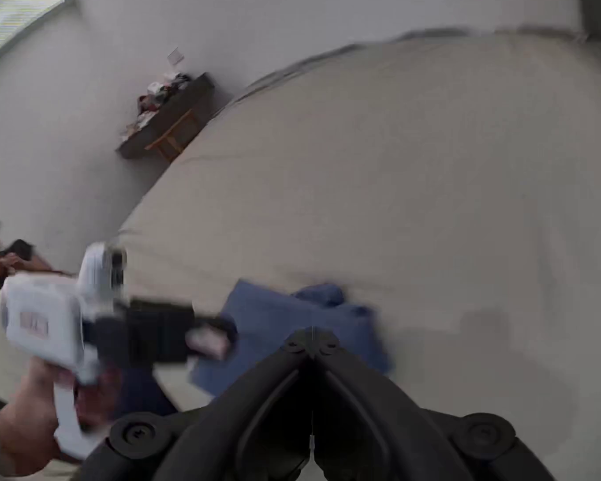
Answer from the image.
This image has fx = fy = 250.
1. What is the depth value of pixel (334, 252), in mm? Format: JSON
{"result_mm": 362}
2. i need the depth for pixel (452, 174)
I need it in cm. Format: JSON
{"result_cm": 33}
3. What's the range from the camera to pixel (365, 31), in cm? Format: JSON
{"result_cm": 91}
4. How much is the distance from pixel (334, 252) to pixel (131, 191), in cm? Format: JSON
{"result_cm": 237}
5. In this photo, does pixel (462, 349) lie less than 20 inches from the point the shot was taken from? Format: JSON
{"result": true}
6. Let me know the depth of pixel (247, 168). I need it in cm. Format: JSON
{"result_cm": 66}
